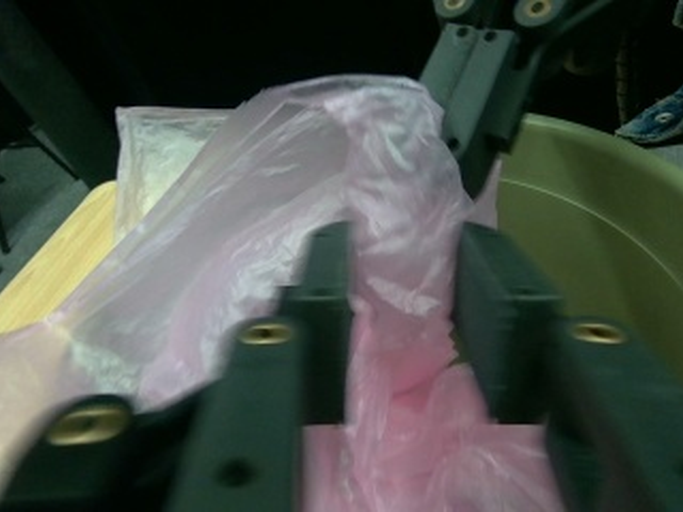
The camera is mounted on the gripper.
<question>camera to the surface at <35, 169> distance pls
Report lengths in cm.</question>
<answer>210.7</answer>
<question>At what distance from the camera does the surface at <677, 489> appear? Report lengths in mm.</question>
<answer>43</answer>
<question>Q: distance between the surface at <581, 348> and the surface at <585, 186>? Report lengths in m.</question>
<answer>0.133</answer>
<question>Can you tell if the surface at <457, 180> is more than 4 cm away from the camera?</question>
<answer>Yes</answer>
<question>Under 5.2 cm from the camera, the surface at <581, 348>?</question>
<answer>No</answer>
